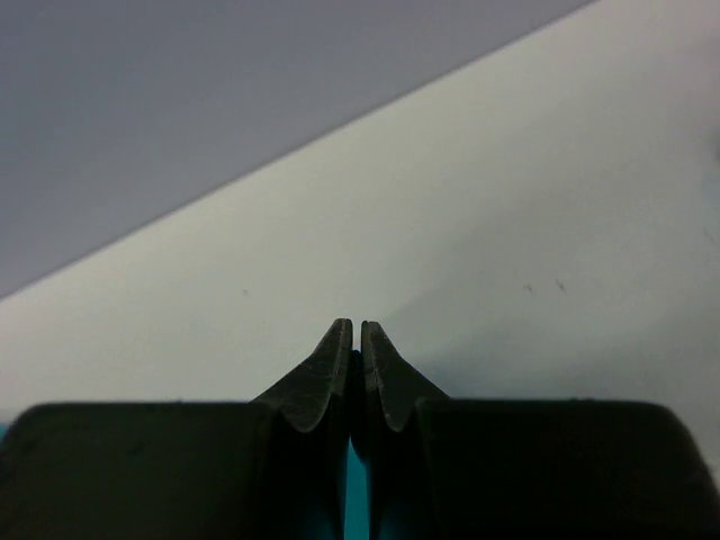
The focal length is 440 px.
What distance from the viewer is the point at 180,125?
0.28 metres

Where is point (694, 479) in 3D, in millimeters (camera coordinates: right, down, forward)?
(23, 14, 29)

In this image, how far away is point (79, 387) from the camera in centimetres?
31.0

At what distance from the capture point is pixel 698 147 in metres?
0.25

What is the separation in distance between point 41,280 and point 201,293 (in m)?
0.16

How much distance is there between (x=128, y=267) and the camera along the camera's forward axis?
338 mm

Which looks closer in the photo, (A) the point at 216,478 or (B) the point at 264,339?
(A) the point at 216,478

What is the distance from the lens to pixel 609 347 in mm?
225

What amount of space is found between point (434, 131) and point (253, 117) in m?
0.12

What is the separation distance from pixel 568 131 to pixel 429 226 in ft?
0.35

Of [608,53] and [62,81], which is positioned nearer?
[62,81]

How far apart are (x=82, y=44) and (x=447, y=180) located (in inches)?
8.44

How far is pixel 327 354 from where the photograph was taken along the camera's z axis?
10.8 centimetres

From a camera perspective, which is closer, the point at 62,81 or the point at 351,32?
the point at 62,81

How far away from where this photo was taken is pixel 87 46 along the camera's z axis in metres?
0.22

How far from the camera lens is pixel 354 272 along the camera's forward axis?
0.28 meters

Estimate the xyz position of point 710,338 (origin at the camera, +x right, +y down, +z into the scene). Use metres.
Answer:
(0.173, 0.034, 0.214)
